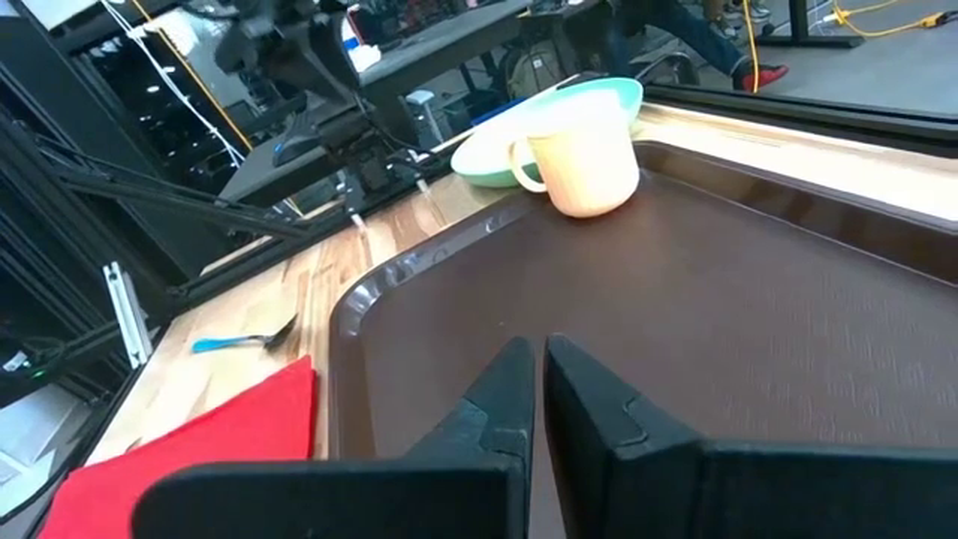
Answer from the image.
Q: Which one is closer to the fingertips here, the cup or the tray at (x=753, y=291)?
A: the tray
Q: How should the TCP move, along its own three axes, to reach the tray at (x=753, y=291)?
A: 153 mm right / 61 mm down / 180 mm forward
